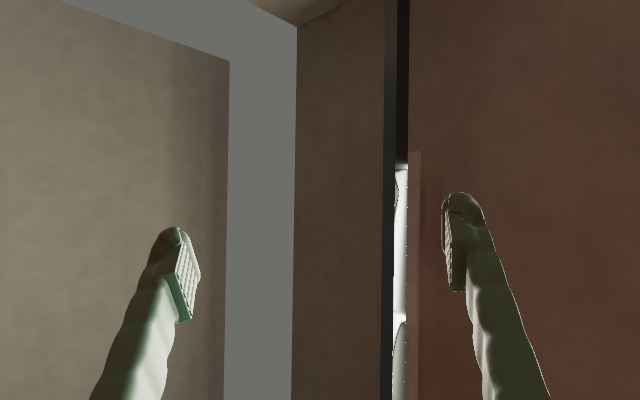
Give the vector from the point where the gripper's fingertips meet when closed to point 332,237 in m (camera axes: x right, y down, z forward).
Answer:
(0.218, 0.629, 5.723)

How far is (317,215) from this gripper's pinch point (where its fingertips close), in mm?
5989

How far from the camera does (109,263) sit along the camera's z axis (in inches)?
260.92

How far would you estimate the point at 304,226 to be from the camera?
638.9cm

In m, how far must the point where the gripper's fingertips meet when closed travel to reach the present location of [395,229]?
4.155

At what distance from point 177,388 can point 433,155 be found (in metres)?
7.349

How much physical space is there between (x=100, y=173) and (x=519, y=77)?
704.3 centimetres

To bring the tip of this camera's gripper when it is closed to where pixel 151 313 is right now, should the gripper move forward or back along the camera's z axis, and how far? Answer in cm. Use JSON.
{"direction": "back", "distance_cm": 5.7}

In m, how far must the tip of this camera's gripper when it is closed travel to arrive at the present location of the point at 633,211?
4.287

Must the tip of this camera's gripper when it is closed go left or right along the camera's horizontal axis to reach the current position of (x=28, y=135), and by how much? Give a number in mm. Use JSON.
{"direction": "left", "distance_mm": 4913}

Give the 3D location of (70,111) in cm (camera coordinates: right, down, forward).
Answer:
(-451.2, -160.0, 617.1)

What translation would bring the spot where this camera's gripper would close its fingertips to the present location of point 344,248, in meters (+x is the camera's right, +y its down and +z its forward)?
(0.412, 0.792, 5.532)

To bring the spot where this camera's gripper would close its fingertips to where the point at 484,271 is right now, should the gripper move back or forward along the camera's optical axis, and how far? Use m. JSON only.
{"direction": "back", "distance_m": 0.062}

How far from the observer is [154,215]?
722.8 centimetres

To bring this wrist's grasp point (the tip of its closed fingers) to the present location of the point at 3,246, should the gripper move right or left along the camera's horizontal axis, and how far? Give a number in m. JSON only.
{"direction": "left", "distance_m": 5.133}

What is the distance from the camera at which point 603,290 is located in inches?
133.50

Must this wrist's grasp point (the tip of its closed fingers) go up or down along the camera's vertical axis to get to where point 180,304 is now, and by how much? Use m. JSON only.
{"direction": "down", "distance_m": 0.025}

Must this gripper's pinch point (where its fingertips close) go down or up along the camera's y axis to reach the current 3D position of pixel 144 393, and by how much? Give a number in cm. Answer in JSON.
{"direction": "down", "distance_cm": 3.5}

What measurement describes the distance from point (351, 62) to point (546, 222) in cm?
374.4

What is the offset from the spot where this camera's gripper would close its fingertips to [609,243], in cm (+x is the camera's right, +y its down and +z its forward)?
(285.7, 41.0, 319.0)
